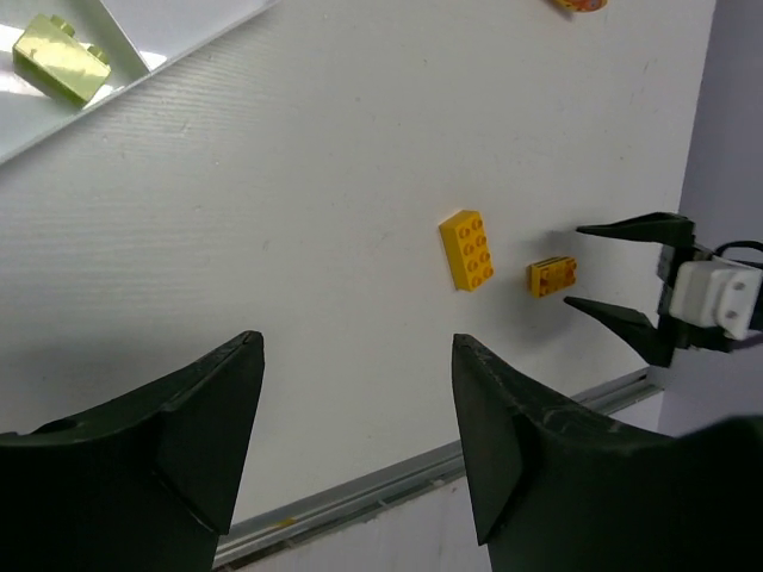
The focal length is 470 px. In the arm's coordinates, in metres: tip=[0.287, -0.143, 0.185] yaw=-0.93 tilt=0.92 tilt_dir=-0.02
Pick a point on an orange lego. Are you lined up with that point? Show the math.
Orange lego: pixel (465, 238)
Going straight down, the gripper lands at: (188, 274)
Error right in the image ≈ 0.222 m
Error up in the image ≈ 0.009 m
Image right, in the arm's axes = (cos(yaw), sin(yaw)) = (cos(-0.93), sin(-0.93)) = (0.598, -0.802)
Image up, in the arm's axes = (-sin(yaw), cos(yaw)) = (0.802, 0.598)
Move = error right · image right + error up · image up = 0.222 · (0.598, -0.802) + 0.009 · (0.802, 0.598) = (0.140, -0.173) m
Target = tip + move = (0.287, -0.143) + (0.140, -0.173) = (0.427, -0.316) m
Distance to move = √(0.140² + (-0.173)²) = 0.223 m
Lined up (within 0.02 m)? 0.223 ≥ 0.02, so no
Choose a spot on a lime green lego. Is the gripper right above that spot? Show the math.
Lime green lego: pixel (75, 70)
Going straight down, the gripper lands at: (188, 274)
Error right in the image ≈ -0.051 m
Error up in the image ≈ 0.100 m
Image right, in the arm's axes = (cos(yaw), sin(yaw)) = (cos(-0.93), sin(-0.93)) = (0.598, -0.802)
Image up, in the arm's axes = (-sin(yaw), cos(yaw)) = (0.802, 0.598)
Move = error right · image right + error up · image up = -0.051 · (0.598, -0.802) + 0.100 · (0.802, 0.598) = (0.050, 0.101) m
Target = tip + move = (0.287, -0.143) + (0.050, 0.101) = (0.337, -0.042) m
Distance to move = √(0.050² + 0.101²) = 0.113 m
Lined up (within 0.02 m)? 0.113 ≥ 0.02, so no
